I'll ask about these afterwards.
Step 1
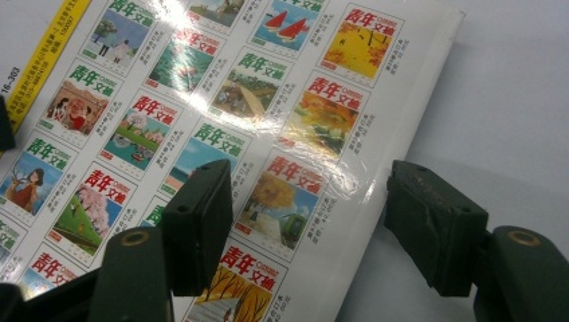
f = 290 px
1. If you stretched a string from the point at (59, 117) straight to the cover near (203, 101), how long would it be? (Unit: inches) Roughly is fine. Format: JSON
{"answer_in": 3}
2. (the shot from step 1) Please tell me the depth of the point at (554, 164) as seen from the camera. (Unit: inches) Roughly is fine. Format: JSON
{"answer_in": 4}
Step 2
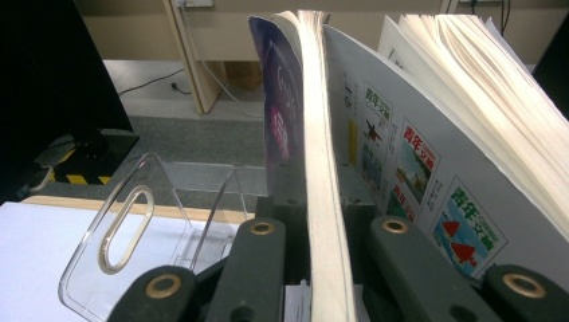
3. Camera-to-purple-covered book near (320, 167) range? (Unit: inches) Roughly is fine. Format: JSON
{"answer_in": 3}
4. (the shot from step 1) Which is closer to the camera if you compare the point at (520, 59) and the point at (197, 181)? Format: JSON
{"answer": "point at (197, 181)"}
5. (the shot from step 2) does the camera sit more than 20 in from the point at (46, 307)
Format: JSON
{"answer": false}
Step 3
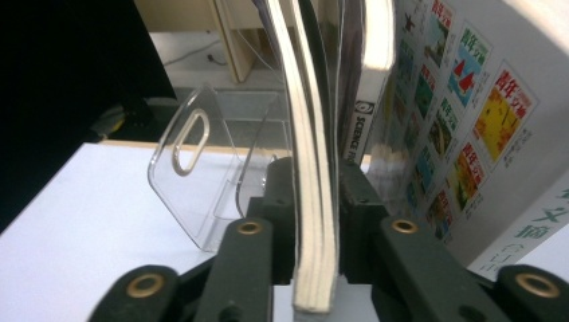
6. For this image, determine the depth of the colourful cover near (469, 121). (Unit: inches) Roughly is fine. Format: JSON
{"answer_in": 5}
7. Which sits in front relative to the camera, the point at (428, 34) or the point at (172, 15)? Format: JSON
{"answer": "point at (428, 34)"}
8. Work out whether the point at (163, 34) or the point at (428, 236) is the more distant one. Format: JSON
{"answer": "point at (163, 34)"}
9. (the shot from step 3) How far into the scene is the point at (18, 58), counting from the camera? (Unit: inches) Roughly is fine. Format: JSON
{"answer_in": 44}
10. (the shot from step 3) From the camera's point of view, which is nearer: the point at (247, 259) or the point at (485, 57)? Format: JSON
{"answer": "point at (247, 259)"}
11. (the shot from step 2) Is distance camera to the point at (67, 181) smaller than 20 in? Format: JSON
{"answer": false}
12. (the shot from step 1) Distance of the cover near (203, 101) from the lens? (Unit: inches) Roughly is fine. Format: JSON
{"answer_in": 4}
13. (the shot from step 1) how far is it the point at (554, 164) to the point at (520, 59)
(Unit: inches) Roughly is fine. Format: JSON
{"answer_in": 2}
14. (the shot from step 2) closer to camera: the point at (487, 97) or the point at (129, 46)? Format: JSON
{"answer": "point at (487, 97)"}
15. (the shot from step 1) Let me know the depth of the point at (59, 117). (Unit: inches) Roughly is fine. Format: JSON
{"answer_in": 6}
